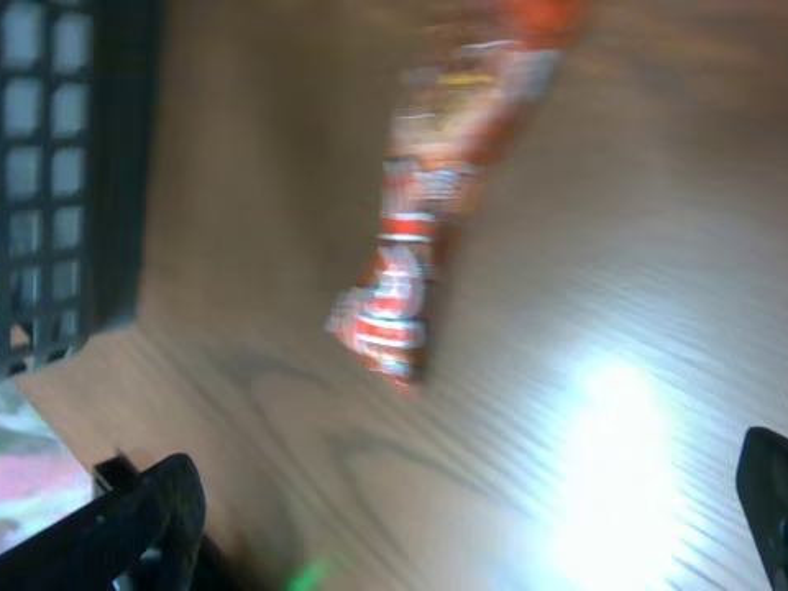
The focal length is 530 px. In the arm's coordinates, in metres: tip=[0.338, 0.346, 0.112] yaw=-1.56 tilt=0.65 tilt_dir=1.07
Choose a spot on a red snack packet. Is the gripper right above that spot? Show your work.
Red snack packet: at (499, 41)
Where the gripper would land: (641, 356)
Gap right in the image ≈ -0.051 m
Gap up in the image ≈ 0.114 m
Image right, in the arm's axes = (cos(yaw), sin(yaw)) = (cos(-1.56), sin(-1.56)) = (0.011, -1.000)
Image up, in the arm's axes = (-sin(yaw), cos(yaw)) = (1.000, 0.011)
Move = gap right * image right + gap up * image up = -0.051 * (0.011, -1.000) + 0.114 * (1.000, 0.011) = (0.113, 0.052) m
New position = tip + move = (0.338, 0.346) + (0.113, 0.052) = (0.451, 0.398) m
Distance to move = sqrt(0.113^2 + 0.052^2) = 0.124 m
Lined up (within 0.02 m)? 0.124 >= 0.02, so no
